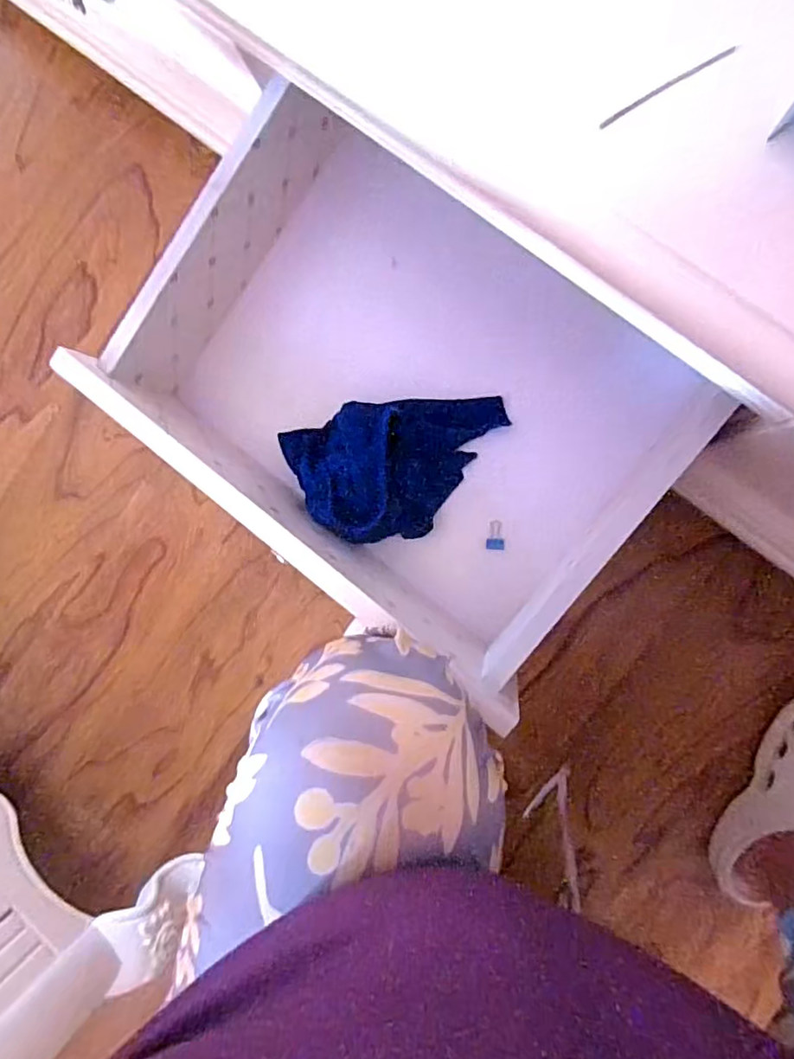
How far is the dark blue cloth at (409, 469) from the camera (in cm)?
50.2
